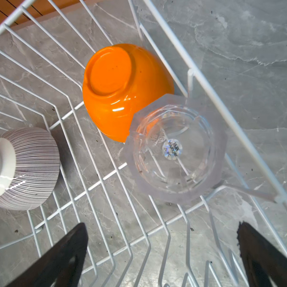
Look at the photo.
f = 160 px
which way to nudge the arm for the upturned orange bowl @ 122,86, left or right Left.
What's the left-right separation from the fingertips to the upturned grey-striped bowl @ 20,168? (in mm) Left 170 millimetres.
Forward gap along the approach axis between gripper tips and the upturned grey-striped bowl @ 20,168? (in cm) 9.9 centimetres.
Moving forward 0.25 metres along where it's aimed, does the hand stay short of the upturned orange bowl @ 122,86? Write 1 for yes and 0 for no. 0
